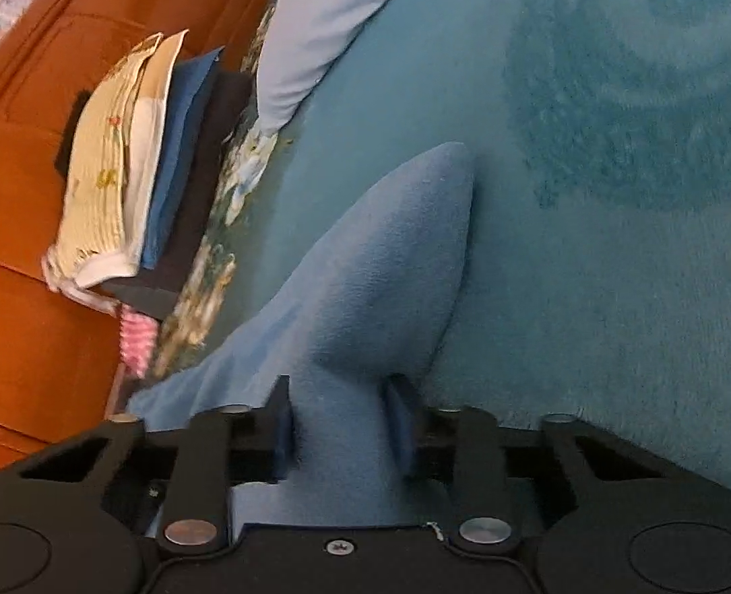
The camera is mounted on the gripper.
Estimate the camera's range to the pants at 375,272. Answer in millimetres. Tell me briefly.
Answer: Somewhere near 139 millimeters.
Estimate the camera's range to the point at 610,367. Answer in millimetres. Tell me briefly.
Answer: Somewhere near 106 millimeters.
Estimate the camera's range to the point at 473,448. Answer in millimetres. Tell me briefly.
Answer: Somewhere near 80 millimeters.
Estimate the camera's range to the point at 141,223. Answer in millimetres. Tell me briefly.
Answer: Somewhere near 642 millimeters.
